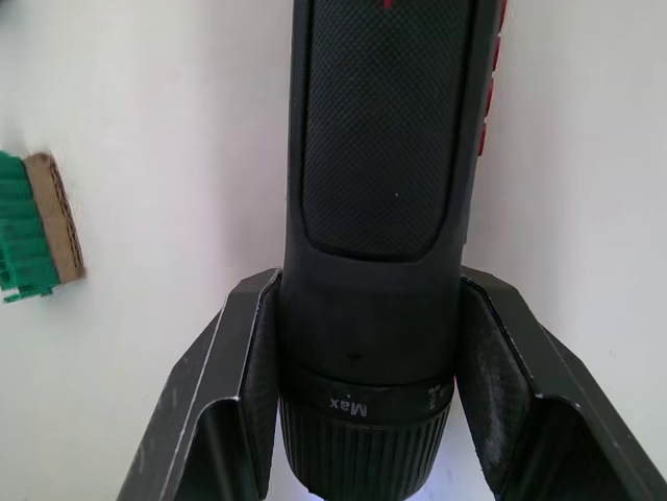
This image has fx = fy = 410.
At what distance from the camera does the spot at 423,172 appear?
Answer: 0.066 m
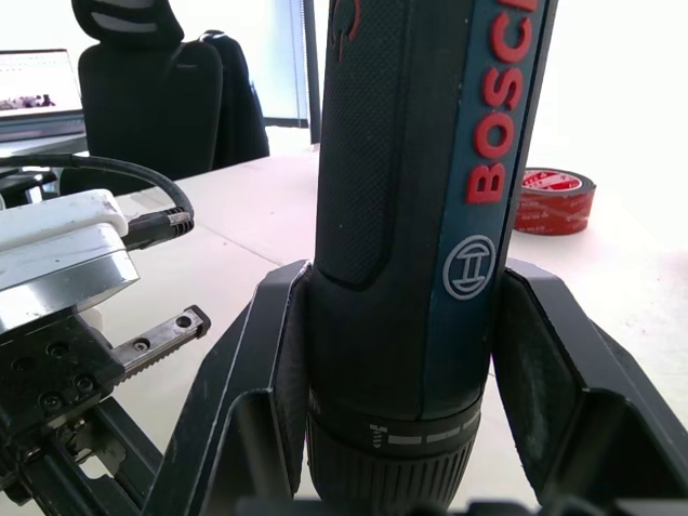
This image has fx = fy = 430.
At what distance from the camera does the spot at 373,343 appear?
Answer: 0.073 m
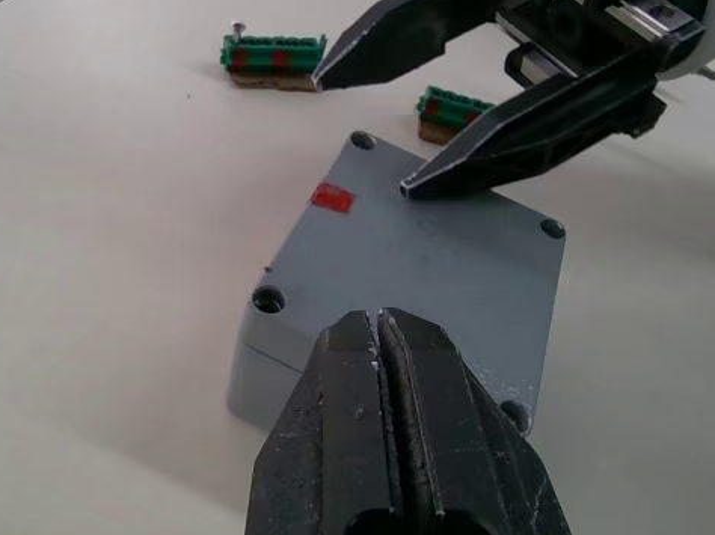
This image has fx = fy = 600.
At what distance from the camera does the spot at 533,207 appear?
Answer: 0.238 m
